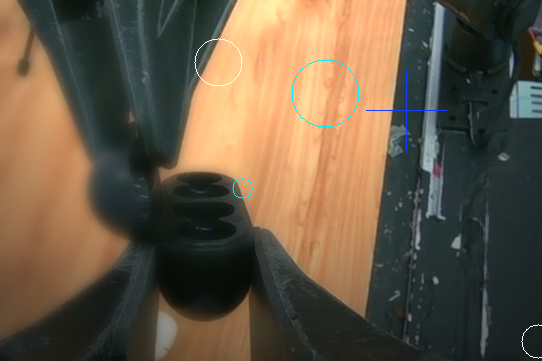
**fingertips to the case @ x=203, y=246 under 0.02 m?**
No

